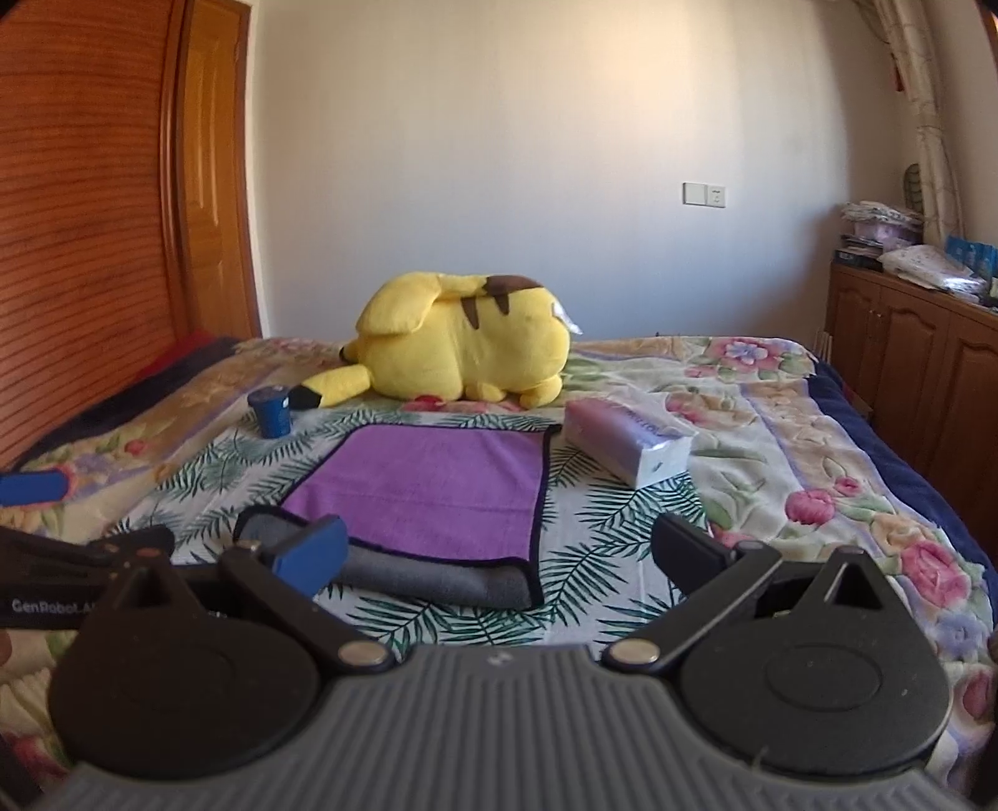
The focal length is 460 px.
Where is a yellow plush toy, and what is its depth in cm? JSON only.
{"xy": [441, 336], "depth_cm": 75.8}
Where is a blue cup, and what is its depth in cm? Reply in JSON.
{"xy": [268, 401], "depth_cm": 59.6}
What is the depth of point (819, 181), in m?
1.311
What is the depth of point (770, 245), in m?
1.459
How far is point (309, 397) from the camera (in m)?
0.710
